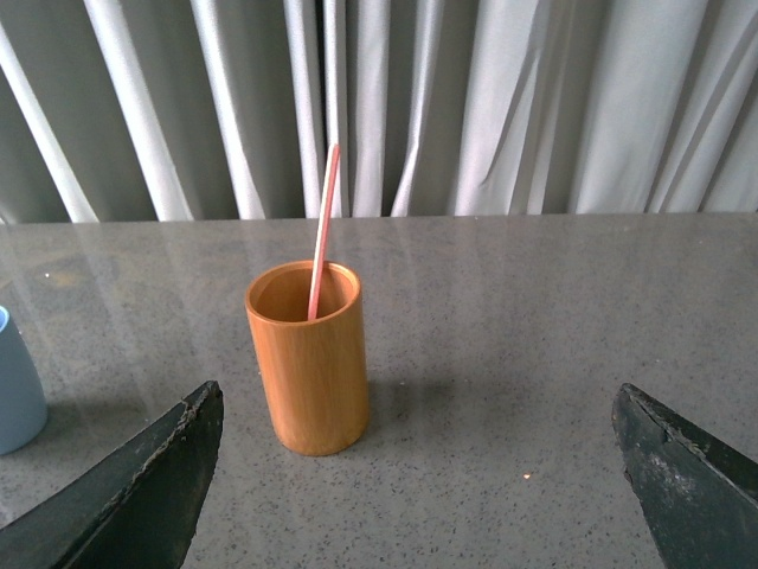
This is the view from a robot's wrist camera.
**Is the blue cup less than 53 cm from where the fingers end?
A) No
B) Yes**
B

